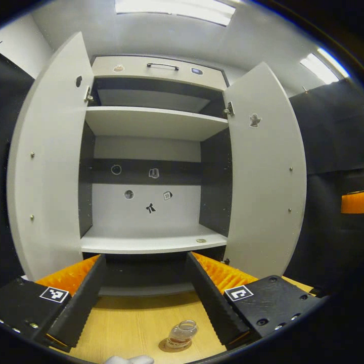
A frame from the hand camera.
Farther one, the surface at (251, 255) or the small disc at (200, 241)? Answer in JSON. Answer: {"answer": "small disc at (200, 241)"}
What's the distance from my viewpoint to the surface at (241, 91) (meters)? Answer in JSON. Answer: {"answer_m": 0.415}
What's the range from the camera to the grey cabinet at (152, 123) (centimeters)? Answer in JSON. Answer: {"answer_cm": 50.8}
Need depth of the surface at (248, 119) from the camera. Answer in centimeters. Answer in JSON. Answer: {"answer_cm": 41.3}
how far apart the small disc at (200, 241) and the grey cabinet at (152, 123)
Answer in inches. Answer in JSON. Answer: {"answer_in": 18.3}
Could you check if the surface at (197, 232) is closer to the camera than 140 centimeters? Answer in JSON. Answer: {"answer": true}
